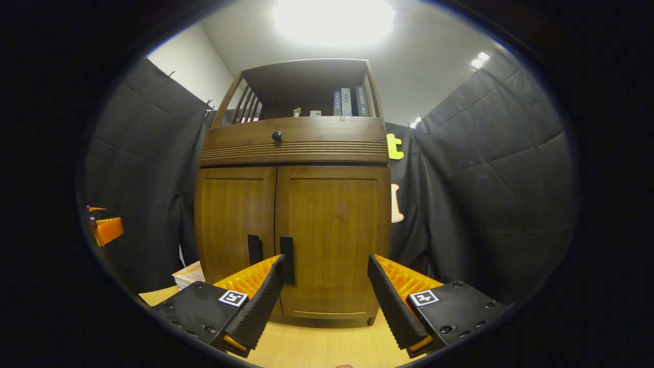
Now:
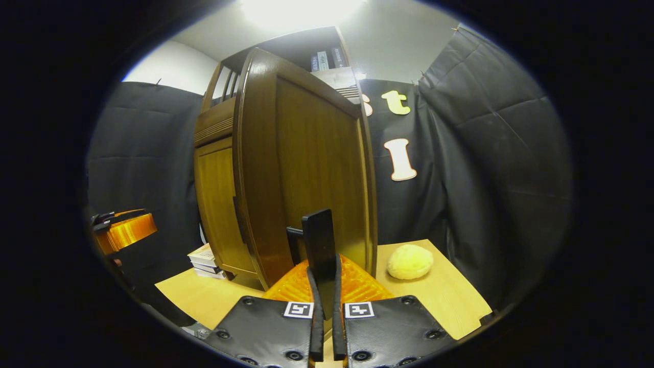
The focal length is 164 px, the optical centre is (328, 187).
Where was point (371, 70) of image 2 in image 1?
hidden
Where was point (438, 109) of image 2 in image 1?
[431, 156]
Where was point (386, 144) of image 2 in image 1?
hidden
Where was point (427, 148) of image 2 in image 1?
[415, 194]
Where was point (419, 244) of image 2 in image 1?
hidden
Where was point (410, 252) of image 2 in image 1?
hidden
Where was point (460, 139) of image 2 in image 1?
[445, 187]
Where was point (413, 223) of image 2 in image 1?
hidden
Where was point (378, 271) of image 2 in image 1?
hidden
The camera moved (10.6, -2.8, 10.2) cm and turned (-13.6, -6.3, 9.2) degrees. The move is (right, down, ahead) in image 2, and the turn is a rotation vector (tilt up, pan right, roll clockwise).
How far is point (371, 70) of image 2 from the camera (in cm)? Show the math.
Same point in image 1: hidden, so can't triangulate
Estimated depth ≈ 102.6 cm
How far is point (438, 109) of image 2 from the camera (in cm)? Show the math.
Same point in image 1: (431, 156)
Lens distortion: too large to triangulate
Estimated depth ≈ 74.0 cm
